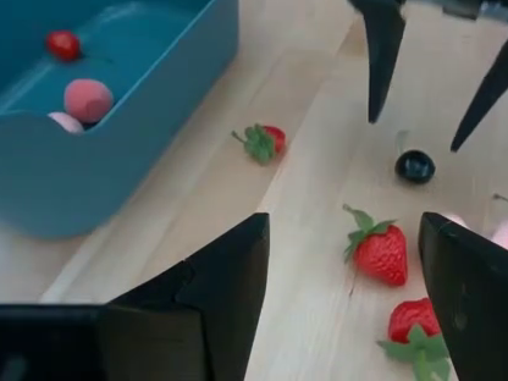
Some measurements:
Would the stem at (496, 197) have to move rightward in the image to sit directly above or below the strawberry at (376, 241)? Answer: no
Which direction should a lid resting on the dark cherry at (415, 166) be shifted in the image to cover the stem at (496, 197) instead, left or right? Answer: right
Is the claim 'the dark cherry at (415, 166) is not on the right side of the photo' correct? Answer: no
